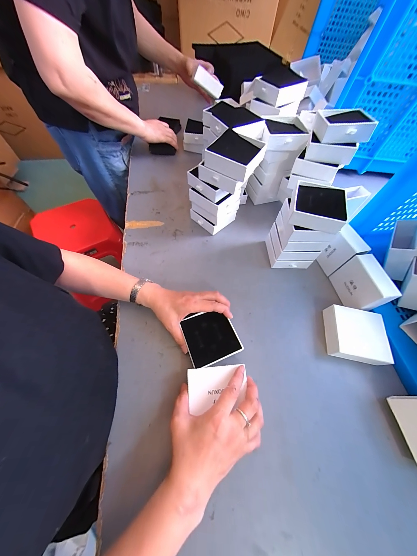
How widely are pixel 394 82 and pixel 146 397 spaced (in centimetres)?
91.3

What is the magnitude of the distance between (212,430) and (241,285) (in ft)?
0.856

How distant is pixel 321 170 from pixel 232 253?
25.7cm

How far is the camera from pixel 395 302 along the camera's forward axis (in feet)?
1.258

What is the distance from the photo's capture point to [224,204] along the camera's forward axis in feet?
1.375

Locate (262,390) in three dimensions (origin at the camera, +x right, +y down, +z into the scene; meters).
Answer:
(0.093, 0.194, 0.318)

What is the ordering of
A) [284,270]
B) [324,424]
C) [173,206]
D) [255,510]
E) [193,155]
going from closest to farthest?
[255,510] → [324,424] → [284,270] → [173,206] → [193,155]

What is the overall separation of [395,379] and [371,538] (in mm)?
216

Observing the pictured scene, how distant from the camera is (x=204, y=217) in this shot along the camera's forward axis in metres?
0.467

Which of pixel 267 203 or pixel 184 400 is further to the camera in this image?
pixel 267 203

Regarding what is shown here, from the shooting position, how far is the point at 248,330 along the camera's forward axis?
0.367 m

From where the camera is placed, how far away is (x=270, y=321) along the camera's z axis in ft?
1.242

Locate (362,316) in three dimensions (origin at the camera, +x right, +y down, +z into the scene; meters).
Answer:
(0.296, 0.075, 0.355)

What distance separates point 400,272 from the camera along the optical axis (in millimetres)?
379

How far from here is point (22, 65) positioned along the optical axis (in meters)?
0.424

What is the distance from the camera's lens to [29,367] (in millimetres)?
154

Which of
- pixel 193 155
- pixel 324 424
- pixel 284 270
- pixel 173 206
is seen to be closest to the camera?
pixel 324 424

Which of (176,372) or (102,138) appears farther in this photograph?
(102,138)

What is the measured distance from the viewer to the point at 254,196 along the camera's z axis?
0.541 metres

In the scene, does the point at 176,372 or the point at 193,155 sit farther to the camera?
the point at 193,155

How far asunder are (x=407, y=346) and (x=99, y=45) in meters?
0.909

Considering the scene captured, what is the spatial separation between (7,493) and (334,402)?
0.401 meters

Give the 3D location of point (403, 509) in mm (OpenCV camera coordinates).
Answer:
(269, 319, 254)
